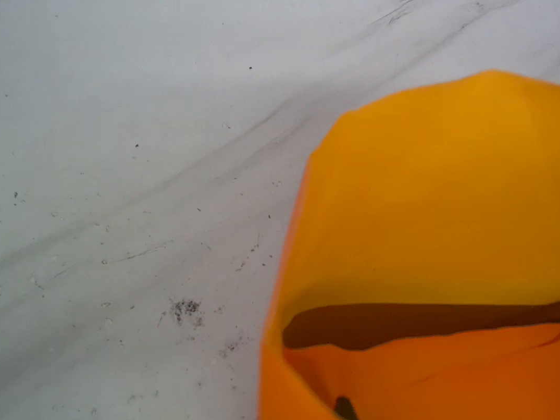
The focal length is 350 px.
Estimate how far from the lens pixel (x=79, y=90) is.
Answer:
about 29.3 cm
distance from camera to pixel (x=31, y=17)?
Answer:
about 32.0 cm
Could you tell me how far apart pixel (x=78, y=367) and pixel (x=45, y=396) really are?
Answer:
about 2.1 cm
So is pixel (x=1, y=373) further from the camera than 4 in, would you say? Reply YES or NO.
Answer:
YES
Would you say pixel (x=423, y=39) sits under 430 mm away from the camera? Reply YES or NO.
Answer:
YES
